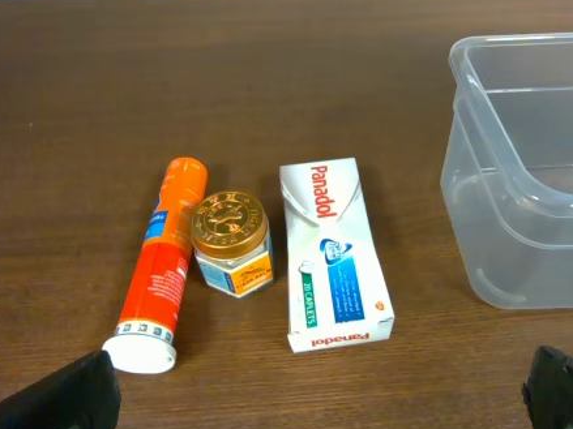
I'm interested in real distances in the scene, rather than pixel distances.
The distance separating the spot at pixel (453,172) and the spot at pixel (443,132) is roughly 0.099 metres.
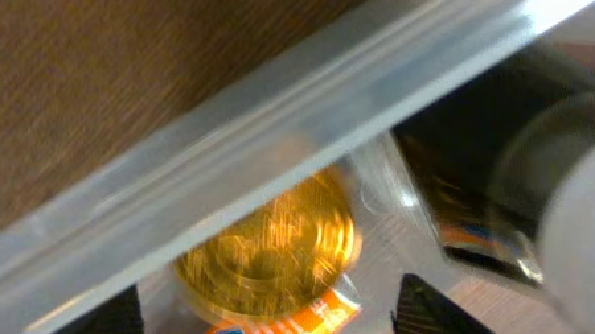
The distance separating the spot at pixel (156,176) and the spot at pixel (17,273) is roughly 0.063 metres.
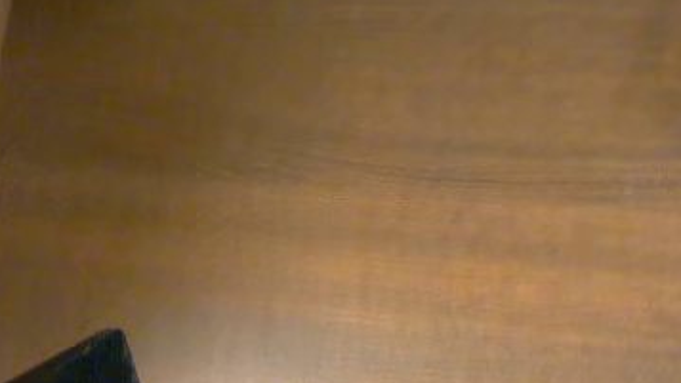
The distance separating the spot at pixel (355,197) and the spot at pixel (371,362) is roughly 0.127 metres.
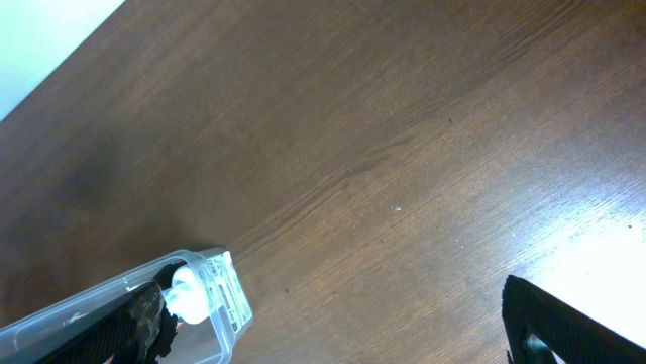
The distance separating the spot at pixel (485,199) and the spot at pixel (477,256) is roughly 0.067 metres.
